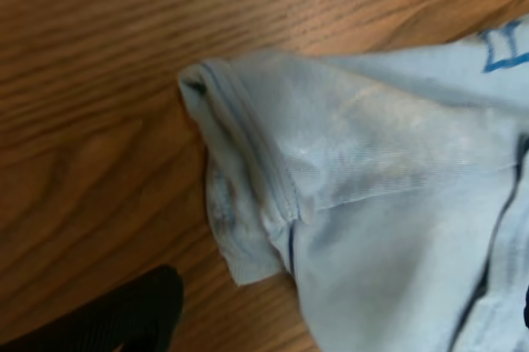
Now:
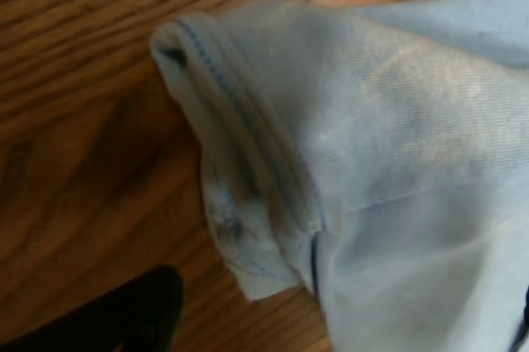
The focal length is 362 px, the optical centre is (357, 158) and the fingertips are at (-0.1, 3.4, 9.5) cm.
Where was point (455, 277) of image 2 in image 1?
[403, 266]
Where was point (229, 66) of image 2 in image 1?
[237, 97]
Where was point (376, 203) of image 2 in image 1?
[341, 203]
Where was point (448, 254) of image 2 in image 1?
[396, 247]
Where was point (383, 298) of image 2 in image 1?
[346, 279]
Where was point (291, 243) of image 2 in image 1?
[274, 227]
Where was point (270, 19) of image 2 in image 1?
[268, 64]
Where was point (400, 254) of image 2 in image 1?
[358, 245]
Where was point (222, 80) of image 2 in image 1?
[232, 107]
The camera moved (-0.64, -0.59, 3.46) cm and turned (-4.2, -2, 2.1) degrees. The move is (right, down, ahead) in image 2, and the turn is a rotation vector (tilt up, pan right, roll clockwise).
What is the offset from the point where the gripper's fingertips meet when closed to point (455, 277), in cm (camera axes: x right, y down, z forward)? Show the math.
Same point in image 1: (403, 266)
Lens distortion: small
Corrected for the turn = (403, 266) rotated by (4.2, 2, -2.1) degrees = (418, 236)
Disparity in y = 236 − 277 = -41 px
Pixels from centre = 236 − 158 = 78 px
Depth = (focal length × move down − pixels from centre × move ahead) ÷ disparity = (362 × (-0.59) − 78 × 3.46) ÷ (-41) = (-213.58 − 269.88) ÷ (-41) = -483.46 ÷ (-41) = 11.8 cm
Right of the camera = (x − centre x) × depth ÷ focal length = (455 − 357) × 11.8 ÷ 362 = 3.2 cm
Down from the camera = (y − centre y) × depth ÷ focal length = (277 − 158) × 11.8 ÷ 362 = 3.9 cm
From the fingertips = (right, down, depth) − fingertips = (3.2, 3.9, 11.8) − (-0.1, 3.4, 9.5) = (3.3, 0.5, 2.3) cm
Is that point where the fingertips would close? no
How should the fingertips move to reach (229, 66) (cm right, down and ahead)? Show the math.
Same point in image 1: (237, 97)
Lens distortion: small
Corrected for the turn = (237, 97) rotated by (4.2, 2, -2.1) degrees = (247, 74)
Disparity in x = 247 − 229 = 18 px
Pixels from centre = 247 − 357 = -110 px
Depth = (focal length × move right − pixels from centre × move ahead) ÷ disparity = (362 × (-0.64) − (-110) × 3.46) ÷ 18 = (-231.68 − (-380.6)) ÷ 18 = 148.92 ÷ 18 = 8.3 cm
Right of the camera = (x − centre x) × depth ÷ focal length = (229 − 357) × 8.3 ÷ 362 = -2.9 cm
Down from the camera = (y − centre y) × depth ÷ focal length = (66 − 158) × 8.3 ÷ 362 = -2.1 cm
From the fingertips = (right, down, depth) − fingertips = (-2.9, -2.1, 8.3) − (-0.1, 3.4, 9.5) = (-2.8, -5.5, -1.2) cm
Is that point where the fingertips would close? no
